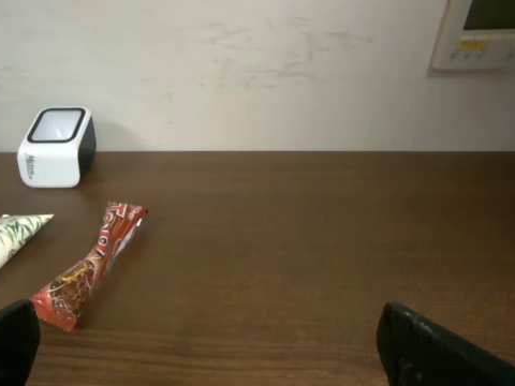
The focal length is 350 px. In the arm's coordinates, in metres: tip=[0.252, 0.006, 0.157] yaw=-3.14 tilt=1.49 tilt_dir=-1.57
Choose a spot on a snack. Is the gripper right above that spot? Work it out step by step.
Snack: pixel (60, 300)
Where the gripper would land: below the image
Gap right in the image ≈ -0.133 m
Gap up in the image ≈ 0.152 m
Image right, in the arm's axes = (cos(yaw), sin(yaw)) = (cos(-3.14), sin(-3.14)) = (-1.000, -0.002)
Image up, in the arm's axes = (-sin(yaw), cos(yaw)) = (0.002, -1.000)
Move = gap right × image right + gap up × image up = -0.133 × (-1.000, -0.002) + 0.152 × (0.002, -1.000) = (0.133, -0.152) m
Target = tip + move = (0.252, 0.006) + (0.133, -0.152) = (0.385, -0.146) m
Distance to move = √(0.133² + (-0.152)²) = 0.202 m
Lined up (within 0.02 m)? 0.202 ≥ 0.02, so no
